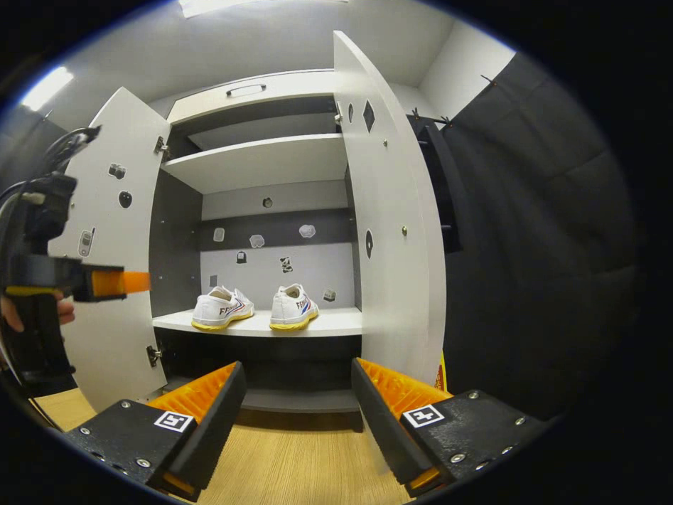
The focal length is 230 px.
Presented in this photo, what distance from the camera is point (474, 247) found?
0.87 metres

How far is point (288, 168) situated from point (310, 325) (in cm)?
47.6

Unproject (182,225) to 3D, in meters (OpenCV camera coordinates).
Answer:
(-0.452, -0.094, 0.558)

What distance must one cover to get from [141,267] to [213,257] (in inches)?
11.68

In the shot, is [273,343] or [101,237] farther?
[273,343]

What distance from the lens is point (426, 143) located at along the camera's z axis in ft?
3.22

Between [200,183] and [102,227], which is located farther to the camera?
[200,183]

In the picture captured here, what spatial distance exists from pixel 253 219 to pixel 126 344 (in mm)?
558

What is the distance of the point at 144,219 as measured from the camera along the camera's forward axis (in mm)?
383

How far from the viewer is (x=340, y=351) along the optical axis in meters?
0.64

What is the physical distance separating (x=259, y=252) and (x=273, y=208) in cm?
17.0

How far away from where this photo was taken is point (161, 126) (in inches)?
15.24

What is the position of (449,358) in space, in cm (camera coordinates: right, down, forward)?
(51.0, 49.6, 79.5)

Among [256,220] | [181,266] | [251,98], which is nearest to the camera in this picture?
[251,98]

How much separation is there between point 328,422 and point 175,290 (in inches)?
23.18

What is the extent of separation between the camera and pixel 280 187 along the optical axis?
2.317ft

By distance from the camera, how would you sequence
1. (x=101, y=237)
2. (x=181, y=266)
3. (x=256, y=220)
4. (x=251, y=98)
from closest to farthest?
(x=101, y=237) → (x=251, y=98) → (x=181, y=266) → (x=256, y=220)

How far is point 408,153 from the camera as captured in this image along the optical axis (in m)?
0.16

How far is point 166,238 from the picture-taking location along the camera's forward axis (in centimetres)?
48.2

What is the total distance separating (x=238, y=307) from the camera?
455 mm

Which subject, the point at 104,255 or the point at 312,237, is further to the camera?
the point at 312,237

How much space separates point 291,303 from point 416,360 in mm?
272

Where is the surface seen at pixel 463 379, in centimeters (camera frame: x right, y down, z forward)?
(61.6, 62.7, 76.1)
